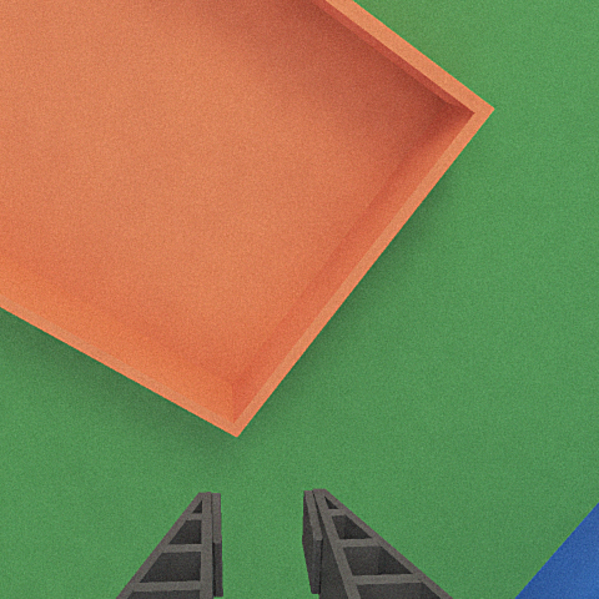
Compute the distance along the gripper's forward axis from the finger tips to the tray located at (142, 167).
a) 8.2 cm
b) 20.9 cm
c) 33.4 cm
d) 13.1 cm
d
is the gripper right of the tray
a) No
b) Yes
b
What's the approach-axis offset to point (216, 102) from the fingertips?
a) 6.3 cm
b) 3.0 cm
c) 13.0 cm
c
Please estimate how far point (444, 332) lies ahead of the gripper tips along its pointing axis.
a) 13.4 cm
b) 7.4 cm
a
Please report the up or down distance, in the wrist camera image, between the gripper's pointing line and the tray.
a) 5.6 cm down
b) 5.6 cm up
b
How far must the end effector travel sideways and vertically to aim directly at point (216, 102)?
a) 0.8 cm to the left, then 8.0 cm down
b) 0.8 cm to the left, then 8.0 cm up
b
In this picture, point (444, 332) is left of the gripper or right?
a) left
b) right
b
